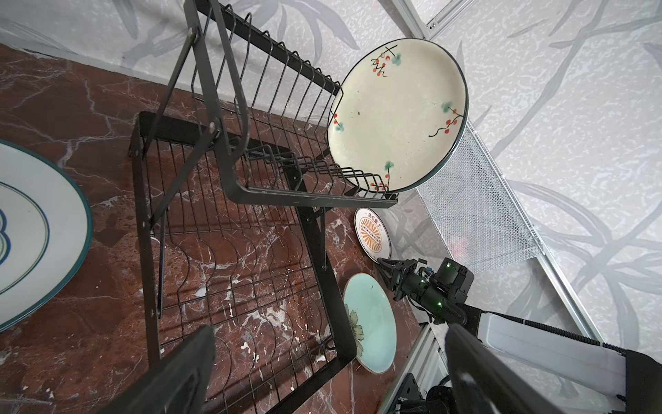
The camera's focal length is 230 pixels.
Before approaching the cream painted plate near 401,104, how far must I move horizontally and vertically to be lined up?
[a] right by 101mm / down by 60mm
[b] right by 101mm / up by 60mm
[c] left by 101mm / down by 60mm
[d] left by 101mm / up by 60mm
[b]

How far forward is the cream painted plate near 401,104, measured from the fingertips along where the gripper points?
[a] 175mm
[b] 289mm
[b]

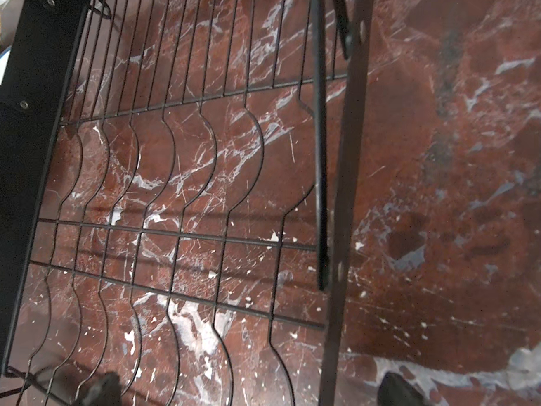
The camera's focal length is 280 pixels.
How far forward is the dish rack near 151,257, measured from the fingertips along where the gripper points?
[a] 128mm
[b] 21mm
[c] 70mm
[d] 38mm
[a]

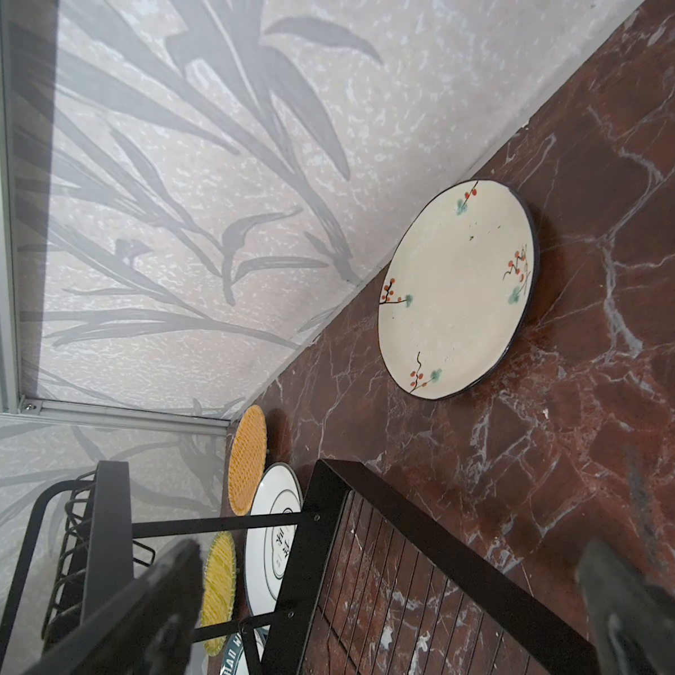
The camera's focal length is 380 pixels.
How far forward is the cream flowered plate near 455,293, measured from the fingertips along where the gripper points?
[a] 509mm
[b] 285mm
[b]

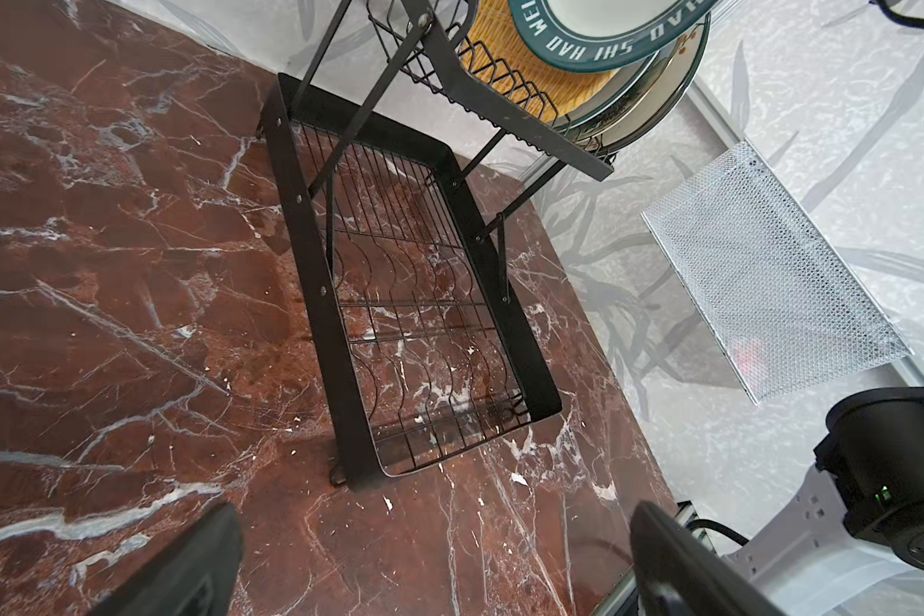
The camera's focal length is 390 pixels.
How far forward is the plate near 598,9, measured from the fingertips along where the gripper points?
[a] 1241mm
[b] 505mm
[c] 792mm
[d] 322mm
[d]

